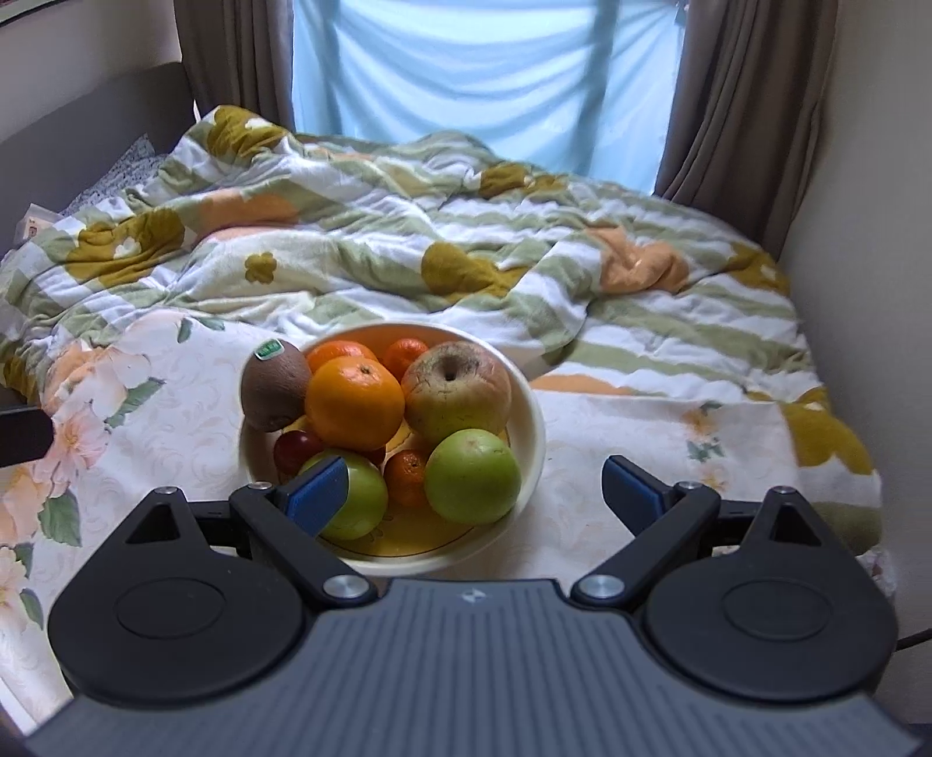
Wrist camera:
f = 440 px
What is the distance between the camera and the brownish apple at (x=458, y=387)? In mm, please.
250 millimeters
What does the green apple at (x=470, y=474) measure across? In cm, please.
5.0 centimeters
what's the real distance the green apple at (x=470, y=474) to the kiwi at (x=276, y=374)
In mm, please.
127 millimeters
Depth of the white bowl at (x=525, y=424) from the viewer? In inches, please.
11.0 inches
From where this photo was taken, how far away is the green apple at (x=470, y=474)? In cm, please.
21.5 centimeters
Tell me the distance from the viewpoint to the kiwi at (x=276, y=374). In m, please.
0.240 meters
